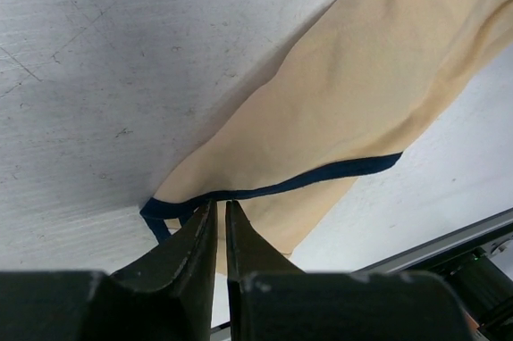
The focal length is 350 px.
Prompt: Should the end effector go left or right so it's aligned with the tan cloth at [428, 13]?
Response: right

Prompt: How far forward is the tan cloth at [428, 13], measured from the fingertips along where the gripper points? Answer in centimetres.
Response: 5.6

